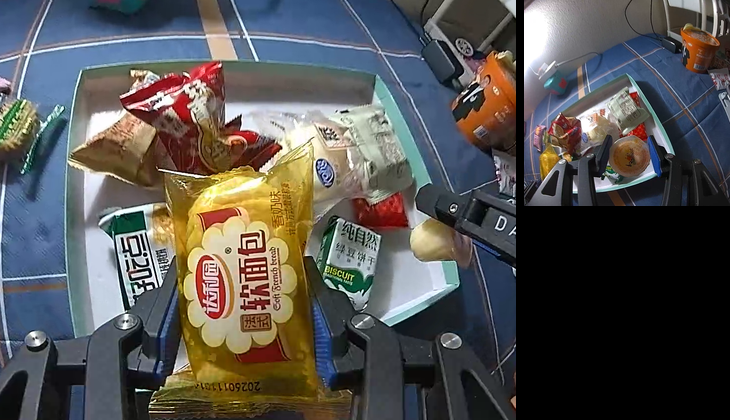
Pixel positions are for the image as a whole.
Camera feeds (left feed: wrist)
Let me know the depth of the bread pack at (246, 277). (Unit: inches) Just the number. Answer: 3.5
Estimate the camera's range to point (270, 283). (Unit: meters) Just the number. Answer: 0.087
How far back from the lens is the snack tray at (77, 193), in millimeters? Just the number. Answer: 184
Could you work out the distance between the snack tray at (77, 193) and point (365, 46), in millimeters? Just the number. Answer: 385
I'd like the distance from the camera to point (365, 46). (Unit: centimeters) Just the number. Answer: 35.6
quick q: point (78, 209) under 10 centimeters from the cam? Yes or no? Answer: no
